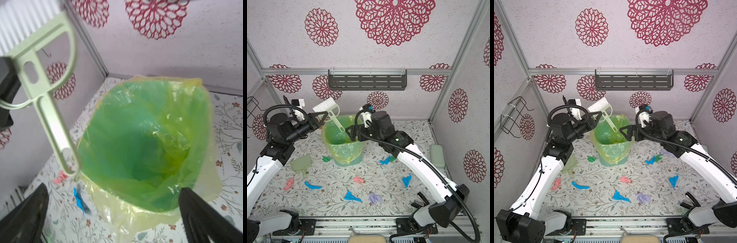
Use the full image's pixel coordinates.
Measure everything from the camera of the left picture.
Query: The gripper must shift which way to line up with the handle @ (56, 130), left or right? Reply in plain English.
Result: Left, I think.
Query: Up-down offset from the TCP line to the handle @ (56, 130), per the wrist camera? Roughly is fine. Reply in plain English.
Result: I'd say 2 cm up.
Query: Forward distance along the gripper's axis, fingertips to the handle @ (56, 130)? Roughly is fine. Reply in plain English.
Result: 5 cm along the approach axis.
